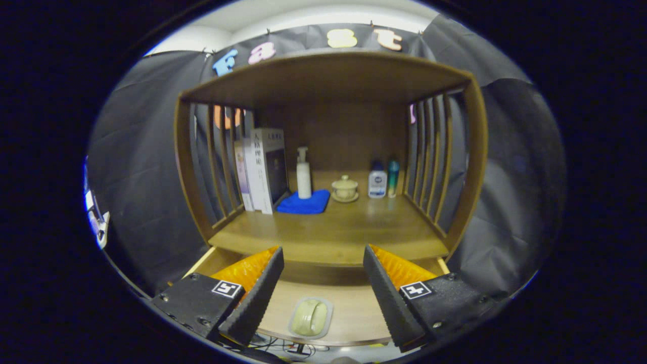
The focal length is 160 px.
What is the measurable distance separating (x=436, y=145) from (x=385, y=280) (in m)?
0.349

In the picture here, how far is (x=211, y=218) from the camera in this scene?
962 millimetres

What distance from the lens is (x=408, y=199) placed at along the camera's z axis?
50.0 cm

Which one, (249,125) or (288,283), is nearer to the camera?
(288,283)

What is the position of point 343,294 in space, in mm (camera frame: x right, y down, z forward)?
(35, 283, 279)

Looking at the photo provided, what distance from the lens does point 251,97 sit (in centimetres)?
33.4

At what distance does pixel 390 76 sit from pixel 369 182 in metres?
0.381

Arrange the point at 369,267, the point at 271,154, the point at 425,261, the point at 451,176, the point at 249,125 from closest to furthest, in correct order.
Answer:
the point at 369,267 → the point at 425,261 → the point at 271,154 → the point at 249,125 → the point at 451,176

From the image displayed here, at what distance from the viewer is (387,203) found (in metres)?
0.493

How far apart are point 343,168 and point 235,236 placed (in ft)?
1.351

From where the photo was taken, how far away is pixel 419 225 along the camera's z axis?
13.72 inches

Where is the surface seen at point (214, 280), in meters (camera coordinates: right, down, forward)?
(-0.068, 0.066, 0.060)

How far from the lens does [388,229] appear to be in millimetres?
353

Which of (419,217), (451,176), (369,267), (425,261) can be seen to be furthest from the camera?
(451,176)

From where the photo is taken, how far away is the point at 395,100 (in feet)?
1.305

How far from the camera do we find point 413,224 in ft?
1.177

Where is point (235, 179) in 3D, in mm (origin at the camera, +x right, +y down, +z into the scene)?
(-280, -16, 438)

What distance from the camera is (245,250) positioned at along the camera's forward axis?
280mm

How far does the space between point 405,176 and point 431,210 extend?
194 mm

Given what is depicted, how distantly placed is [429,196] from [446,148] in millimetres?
147

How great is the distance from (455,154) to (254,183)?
953mm

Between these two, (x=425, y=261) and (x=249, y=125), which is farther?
(x=249, y=125)

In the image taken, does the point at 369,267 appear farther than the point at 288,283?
No
